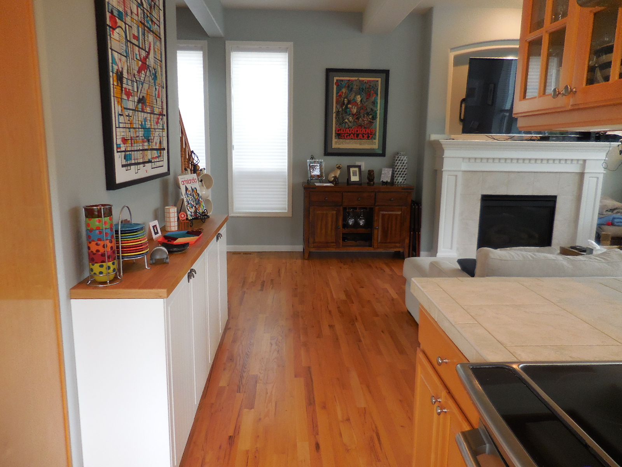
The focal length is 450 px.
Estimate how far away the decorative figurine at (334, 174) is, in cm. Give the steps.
Edge pixels: (338, 164), (333, 185)
Physical span ≈ 28.4 cm
Span in pixels = √((338 − 333)² + (185 − 164)²) = 22 px
Depth = focal length × physical span ÷ span in pixels = 450 × 28.4 ÷ 22 = 580.9 cm
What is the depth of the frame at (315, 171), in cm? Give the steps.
Edge pixels: (312, 155), (312, 182)
Physical span ≈ 35.6 cm
Span in pixels = 182 − 155 = 27 px
Depth = focal length × physical span ÷ span in pixels = 450 × 35.6 ÷ 27 = 593.3 cm
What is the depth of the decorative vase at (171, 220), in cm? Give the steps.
Edge pixels: (171, 205), (171, 231)
Physical span ≈ 16.8 cm
Span in pixels = 231 − 205 = 26 px
Depth = focal length × physical span ÷ span in pixels = 450 × 16.8 ÷ 26 = 290.8 cm
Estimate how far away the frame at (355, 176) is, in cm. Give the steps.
Edge pixels: (354, 164), (354, 184)
Physical span ≈ 25.6 cm
Span in pixels = 184 − 164 = 20 px
Depth = focal length × physical span ÷ span in pixels = 450 × 25.6 ÷ 20 = 576.0 cm
